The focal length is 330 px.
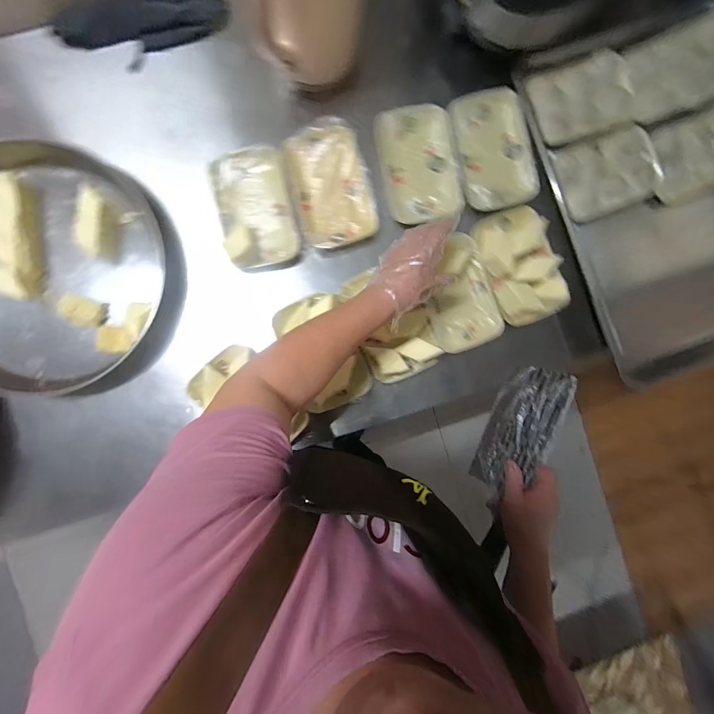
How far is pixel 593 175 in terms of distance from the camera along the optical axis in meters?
0.593

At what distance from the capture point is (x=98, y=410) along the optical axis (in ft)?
1.880

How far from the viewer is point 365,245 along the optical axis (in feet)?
1.935

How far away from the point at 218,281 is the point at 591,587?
1790 millimetres

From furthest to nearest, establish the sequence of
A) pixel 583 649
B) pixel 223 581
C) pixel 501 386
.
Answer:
pixel 583 649 → pixel 501 386 → pixel 223 581

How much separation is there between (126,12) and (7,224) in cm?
39.5

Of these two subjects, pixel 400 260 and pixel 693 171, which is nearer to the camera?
pixel 400 260

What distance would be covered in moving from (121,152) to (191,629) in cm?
72.3

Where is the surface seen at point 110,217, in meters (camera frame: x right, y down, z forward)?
(-0.402, -0.228, 0.545)

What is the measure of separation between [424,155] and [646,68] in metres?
0.408

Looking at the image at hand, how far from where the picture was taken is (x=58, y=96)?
559 mm

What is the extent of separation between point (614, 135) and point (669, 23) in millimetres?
193

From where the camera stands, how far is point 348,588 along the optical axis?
21.9 centimetres

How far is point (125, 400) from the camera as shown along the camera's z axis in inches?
22.38

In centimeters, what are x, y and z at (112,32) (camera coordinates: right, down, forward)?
(-40.2, -53.4, 54.9)

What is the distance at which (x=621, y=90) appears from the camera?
58.1 centimetres

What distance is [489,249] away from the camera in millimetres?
578

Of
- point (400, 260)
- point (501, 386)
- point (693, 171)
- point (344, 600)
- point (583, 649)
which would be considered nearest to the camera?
point (344, 600)

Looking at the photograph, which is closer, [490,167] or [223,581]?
[223,581]

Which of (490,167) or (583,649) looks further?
(583,649)

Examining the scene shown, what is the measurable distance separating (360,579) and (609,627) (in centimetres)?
164.4

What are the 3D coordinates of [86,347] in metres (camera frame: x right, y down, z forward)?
(-0.470, -0.017, 0.581)

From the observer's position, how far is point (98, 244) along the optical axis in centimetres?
54.7
